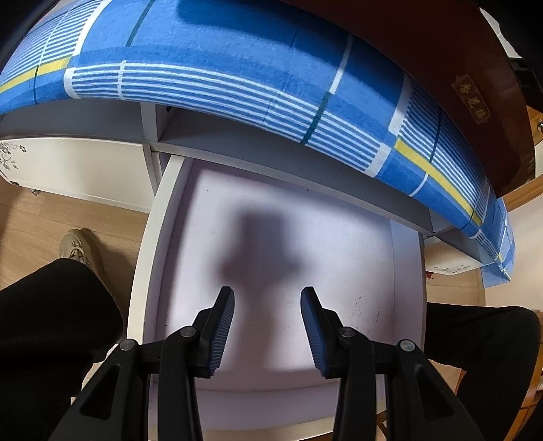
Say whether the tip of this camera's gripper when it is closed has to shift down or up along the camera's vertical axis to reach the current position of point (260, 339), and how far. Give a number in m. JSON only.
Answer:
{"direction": "down", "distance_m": 0.104}

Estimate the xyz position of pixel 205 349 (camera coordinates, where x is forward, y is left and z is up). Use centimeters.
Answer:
(6.8, 2.4, -4.3)

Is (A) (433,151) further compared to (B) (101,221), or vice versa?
(B) (101,221)

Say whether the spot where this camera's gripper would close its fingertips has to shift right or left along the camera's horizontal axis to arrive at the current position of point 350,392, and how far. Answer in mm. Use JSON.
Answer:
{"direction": "right", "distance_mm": 25}

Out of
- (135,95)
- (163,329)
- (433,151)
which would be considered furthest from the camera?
(163,329)

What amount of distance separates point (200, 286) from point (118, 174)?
18.4cm

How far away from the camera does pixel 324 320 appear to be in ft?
0.284

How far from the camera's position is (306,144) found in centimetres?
9.3

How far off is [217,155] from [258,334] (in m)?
0.227

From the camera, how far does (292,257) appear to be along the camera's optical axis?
305mm

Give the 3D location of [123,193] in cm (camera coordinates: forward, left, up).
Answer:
(25.9, 21.9, 6.3)

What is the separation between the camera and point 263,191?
0.321 meters

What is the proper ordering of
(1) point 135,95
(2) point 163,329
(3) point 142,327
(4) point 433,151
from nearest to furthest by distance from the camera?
(1) point 135,95, (4) point 433,151, (3) point 142,327, (2) point 163,329

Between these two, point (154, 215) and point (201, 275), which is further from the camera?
point (201, 275)

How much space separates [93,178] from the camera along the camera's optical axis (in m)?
0.217

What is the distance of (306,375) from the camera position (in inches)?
10.12

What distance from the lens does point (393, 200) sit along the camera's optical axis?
11.91 inches

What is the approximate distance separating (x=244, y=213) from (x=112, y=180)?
20.3cm

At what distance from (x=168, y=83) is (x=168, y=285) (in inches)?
8.98

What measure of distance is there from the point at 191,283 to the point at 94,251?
28.1 cm

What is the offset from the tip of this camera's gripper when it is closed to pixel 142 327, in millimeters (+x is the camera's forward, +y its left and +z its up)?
(26, 117, -52)

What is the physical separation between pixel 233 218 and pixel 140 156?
0.501 ft

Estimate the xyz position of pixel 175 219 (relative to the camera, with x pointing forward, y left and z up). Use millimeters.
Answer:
(256, 121, 20)

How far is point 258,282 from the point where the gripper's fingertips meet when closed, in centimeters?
15.0

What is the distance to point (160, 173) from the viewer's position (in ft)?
0.733

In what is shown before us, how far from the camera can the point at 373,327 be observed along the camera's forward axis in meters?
0.320

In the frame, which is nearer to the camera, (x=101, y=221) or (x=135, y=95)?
(x=135, y=95)
